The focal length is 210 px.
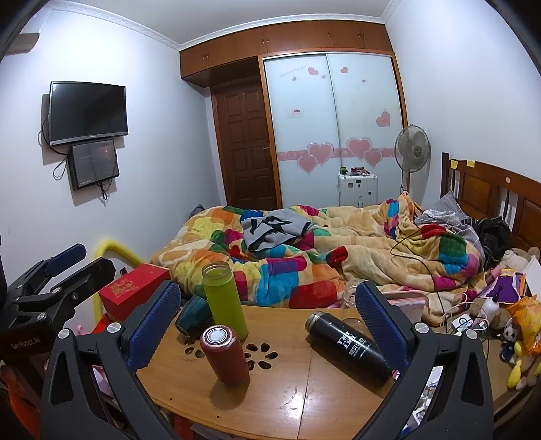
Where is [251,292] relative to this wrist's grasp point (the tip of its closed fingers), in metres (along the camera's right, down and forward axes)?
(-0.048, 0.194, 0.558)

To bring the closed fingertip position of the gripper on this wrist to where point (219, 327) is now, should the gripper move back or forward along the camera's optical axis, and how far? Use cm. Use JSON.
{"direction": "forward", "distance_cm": 16.0}

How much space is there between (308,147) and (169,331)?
211.0 centimetres

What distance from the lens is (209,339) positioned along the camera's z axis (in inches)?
10.49

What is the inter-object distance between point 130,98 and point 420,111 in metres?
2.640

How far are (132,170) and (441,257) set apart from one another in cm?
204.1

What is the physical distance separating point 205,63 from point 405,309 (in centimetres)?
279.5

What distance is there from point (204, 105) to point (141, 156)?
5.146ft

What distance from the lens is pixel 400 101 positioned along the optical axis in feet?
5.344

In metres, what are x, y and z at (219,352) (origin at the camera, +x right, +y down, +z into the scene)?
(-0.064, 0.179, 0.248)

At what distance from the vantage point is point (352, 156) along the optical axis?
201.0cm

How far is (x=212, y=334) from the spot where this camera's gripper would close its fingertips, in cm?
20.9

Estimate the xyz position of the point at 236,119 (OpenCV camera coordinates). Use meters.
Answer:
(-0.411, -1.472, 2.657)

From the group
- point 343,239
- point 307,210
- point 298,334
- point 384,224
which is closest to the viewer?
point 298,334

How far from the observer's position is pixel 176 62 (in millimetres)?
1820

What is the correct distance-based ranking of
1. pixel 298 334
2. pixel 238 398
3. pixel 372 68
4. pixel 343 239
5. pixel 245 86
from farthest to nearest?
pixel 245 86 > pixel 372 68 > pixel 343 239 > pixel 298 334 > pixel 238 398

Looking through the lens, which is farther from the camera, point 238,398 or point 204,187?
point 204,187

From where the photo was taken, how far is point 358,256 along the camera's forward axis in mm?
691

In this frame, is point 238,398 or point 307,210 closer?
point 238,398

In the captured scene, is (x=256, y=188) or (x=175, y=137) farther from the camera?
(x=256, y=188)

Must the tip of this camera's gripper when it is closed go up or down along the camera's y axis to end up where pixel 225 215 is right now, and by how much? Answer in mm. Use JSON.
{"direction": "up", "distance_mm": 96}

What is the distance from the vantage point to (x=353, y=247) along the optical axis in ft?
2.371

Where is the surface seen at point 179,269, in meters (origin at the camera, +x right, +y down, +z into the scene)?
(-0.333, 0.175, 0.750)

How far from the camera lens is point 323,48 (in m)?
1.581

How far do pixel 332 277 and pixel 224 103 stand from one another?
2.835m

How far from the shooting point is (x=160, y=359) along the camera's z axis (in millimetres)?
346

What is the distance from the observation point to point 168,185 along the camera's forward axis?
1.920 meters
